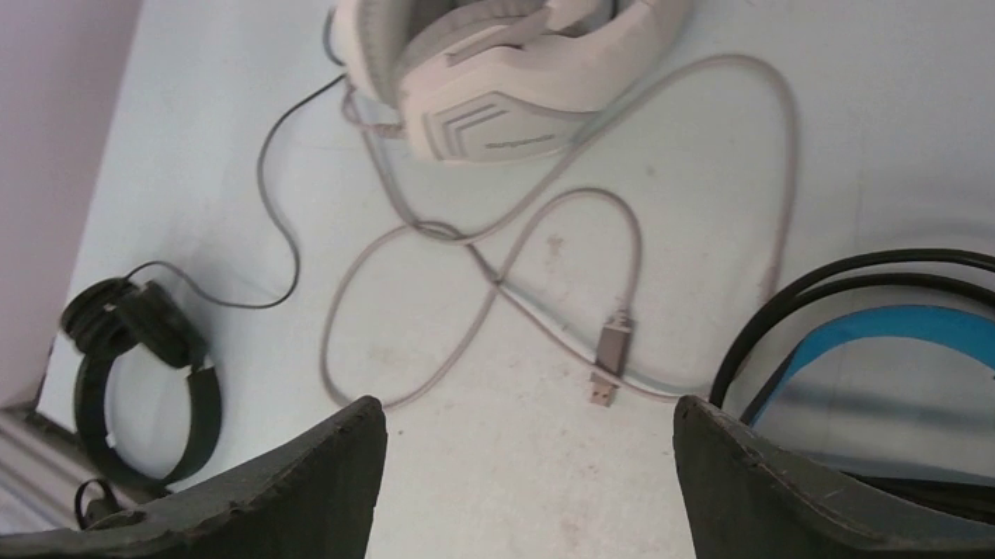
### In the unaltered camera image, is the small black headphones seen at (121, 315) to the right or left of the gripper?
left

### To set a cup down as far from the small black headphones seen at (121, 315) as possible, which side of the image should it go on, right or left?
right

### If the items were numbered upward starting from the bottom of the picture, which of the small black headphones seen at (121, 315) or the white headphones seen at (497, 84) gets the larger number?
the white headphones

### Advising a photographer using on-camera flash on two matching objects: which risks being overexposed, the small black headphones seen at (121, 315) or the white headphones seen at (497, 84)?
the white headphones

